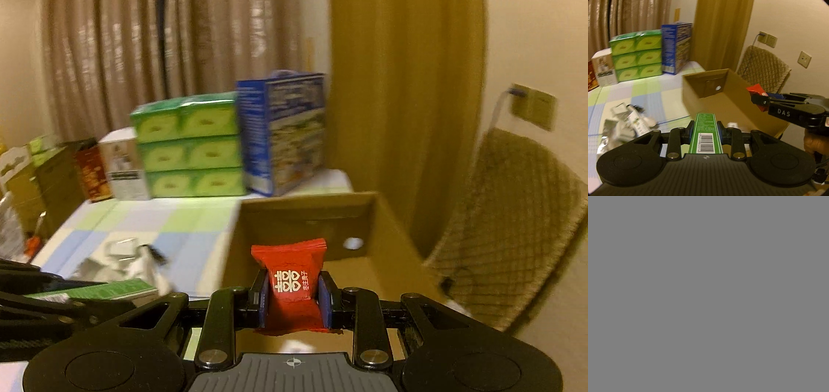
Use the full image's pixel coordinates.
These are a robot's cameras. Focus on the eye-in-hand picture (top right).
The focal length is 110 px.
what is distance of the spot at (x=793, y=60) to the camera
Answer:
22.7in
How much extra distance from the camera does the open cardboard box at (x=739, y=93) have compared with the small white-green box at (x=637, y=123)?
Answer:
6.0in
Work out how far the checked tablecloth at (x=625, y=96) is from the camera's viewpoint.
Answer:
16.7in
